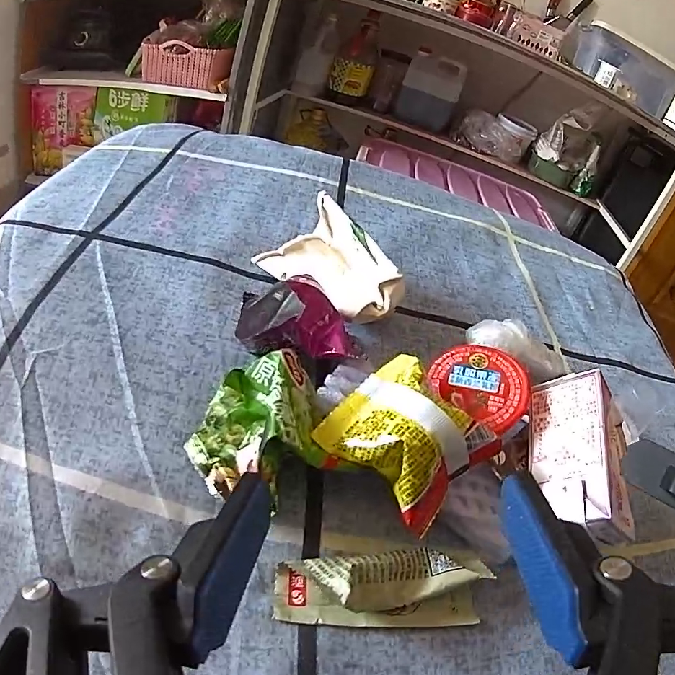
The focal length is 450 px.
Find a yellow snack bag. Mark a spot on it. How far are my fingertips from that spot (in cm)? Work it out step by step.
Where the fingertips would meet: pixel (383, 479), depth: about 13.1 cm
Yellow snack bag: pixel (391, 426), depth: about 15.4 cm
Ahead = object depth - fingertip depth = 15.4 - 13.1 = 2.3 cm
Right of the fingertips: about 0.3 cm
Down from the fingertips: about -1.3 cm
Straight-line distance = sqrt(ahead^2 + right^2 + down^2) = sqrt(2.3^2 + 0.3^2 + (-1.3)^2) = 2.7 cm
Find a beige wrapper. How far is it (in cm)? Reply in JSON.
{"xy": [404, 575], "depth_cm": 15.2}
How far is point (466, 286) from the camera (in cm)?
32.2
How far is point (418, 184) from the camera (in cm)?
42.3
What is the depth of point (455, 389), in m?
0.191
